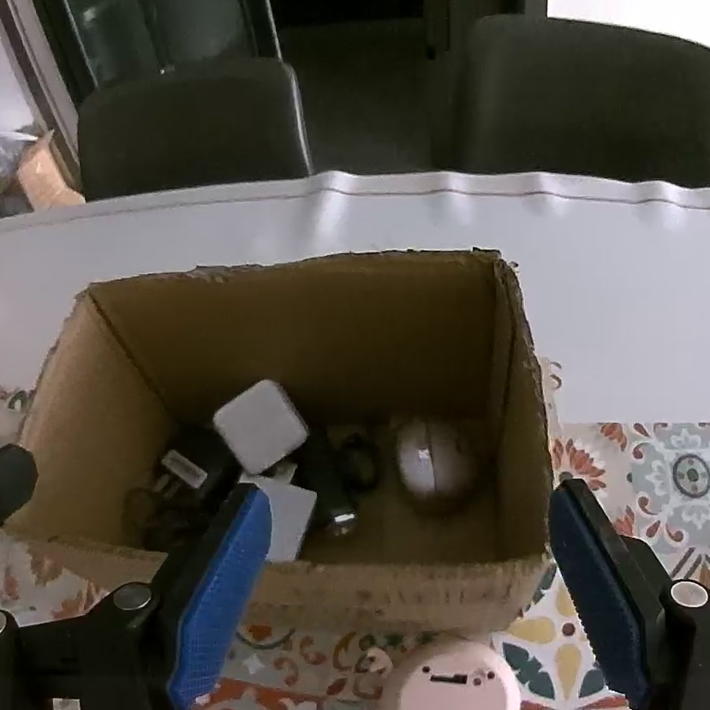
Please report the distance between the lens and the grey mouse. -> 0.304 m
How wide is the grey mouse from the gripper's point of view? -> 0.048 m
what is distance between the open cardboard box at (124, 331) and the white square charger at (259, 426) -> 0.101 m
